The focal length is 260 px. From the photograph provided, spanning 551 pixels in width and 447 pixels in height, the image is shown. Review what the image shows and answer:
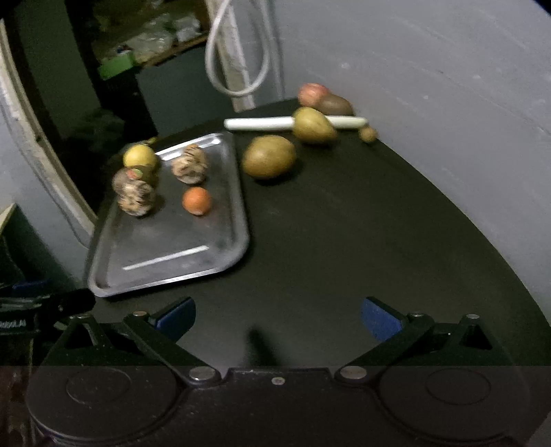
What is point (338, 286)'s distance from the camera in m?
0.221

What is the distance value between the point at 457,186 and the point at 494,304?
148 millimetres

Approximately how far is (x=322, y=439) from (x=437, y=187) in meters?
0.336

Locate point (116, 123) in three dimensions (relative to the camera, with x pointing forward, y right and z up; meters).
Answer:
(1.307, -1.041, 0.731)

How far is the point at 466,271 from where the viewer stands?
7.99 inches

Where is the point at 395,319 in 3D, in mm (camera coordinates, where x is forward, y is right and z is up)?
(92, 47, -33)

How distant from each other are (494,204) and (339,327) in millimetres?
211

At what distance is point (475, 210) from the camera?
0.233m

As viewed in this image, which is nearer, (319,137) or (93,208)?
(319,137)

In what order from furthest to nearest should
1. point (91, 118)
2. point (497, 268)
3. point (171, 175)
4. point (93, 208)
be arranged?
point (91, 118) → point (93, 208) → point (171, 175) → point (497, 268)

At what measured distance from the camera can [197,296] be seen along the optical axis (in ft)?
0.773

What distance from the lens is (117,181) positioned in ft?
1.103

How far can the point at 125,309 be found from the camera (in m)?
0.235

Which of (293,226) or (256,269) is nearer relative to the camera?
(256,269)

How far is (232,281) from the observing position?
241 millimetres

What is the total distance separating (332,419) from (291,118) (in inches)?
17.25

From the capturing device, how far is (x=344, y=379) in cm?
5.3

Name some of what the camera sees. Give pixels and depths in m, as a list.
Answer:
- white rod [258, 122]: 0.423 m
- tray [165, 271]: 0.261 m
- red fruit [311, 93]: 0.433 m
- yellow pear-shaped fruit [313, 130]: 0.345 m
- green-brown fruit [269, 156]: 0.300 m
